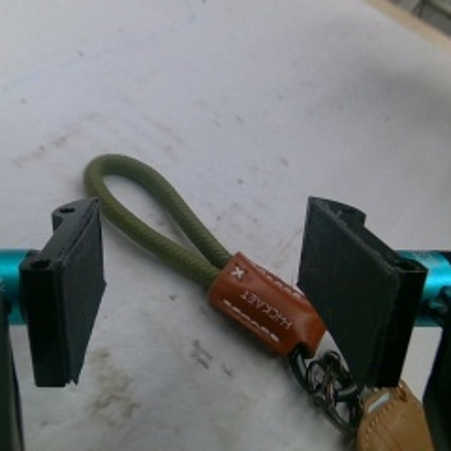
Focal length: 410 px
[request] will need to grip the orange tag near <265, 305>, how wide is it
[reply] 2.0 cm, roughly.
